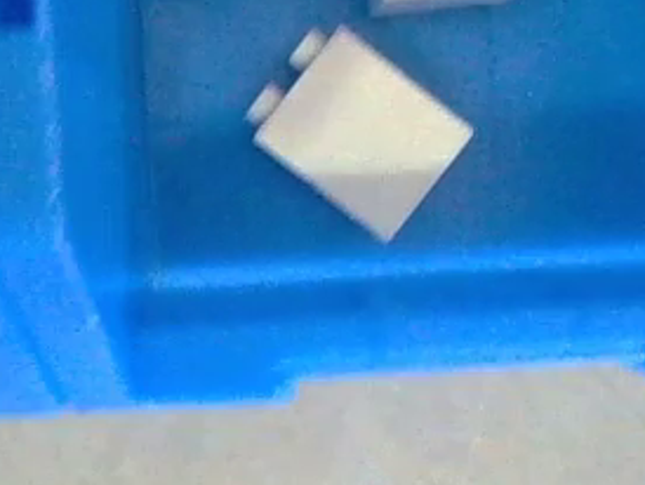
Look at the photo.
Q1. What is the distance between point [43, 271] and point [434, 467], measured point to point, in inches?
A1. approx 5.6 inches

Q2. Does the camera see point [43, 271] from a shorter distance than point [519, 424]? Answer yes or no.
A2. Yes.

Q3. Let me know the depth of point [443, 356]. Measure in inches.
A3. 6.9 inches, roughly.

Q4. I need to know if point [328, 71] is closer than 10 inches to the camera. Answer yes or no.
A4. Yes.

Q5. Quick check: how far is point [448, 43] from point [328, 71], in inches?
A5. Estimated: 1.3 inches.

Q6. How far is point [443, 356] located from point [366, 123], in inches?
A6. ~2.3 inches

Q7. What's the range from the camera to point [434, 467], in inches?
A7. It's 9.2 inches away.

